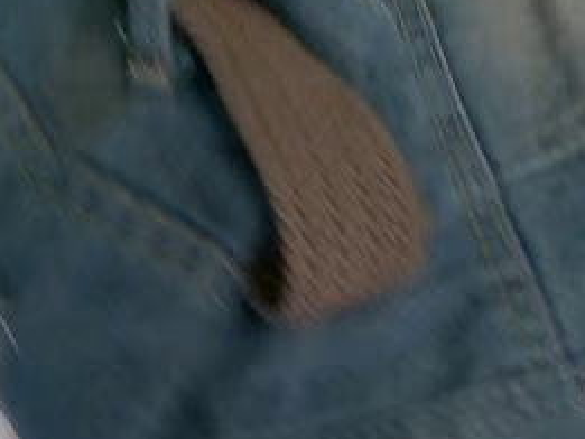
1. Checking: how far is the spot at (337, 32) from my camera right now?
233 millimeters or so.
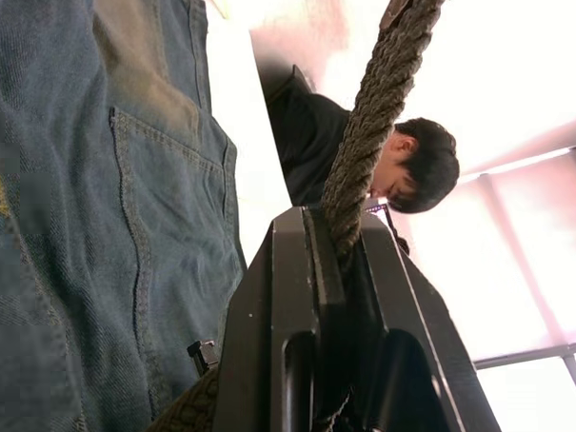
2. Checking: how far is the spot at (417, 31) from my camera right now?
67 millimeters or so.
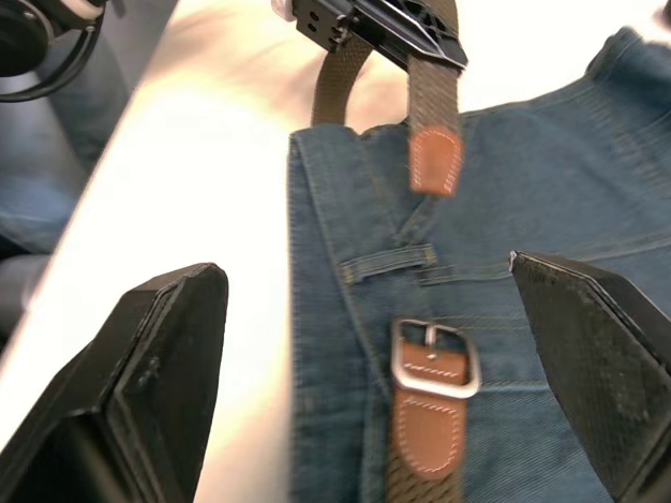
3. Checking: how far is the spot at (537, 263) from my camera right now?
91 millimeters or so.
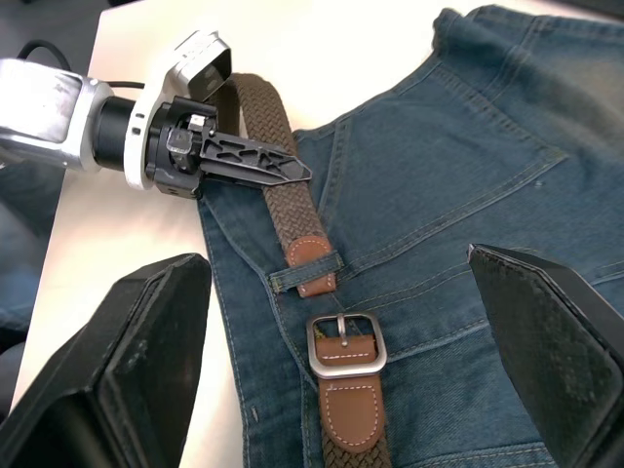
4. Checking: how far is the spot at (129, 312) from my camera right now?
65 millimeters or so.
